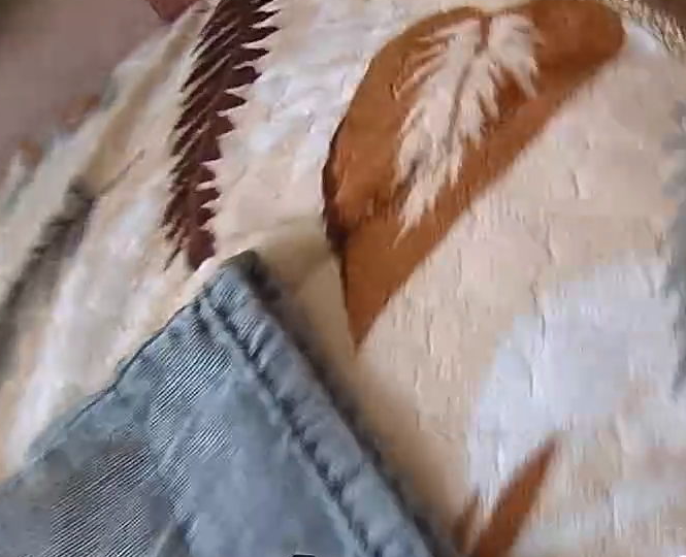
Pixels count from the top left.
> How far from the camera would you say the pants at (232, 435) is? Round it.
18 cm
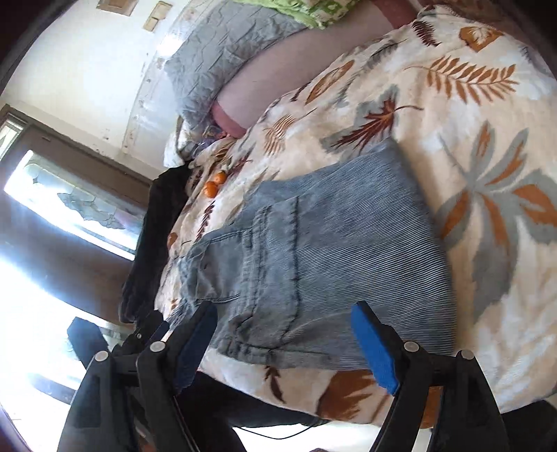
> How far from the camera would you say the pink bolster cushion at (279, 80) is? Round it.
51 cm
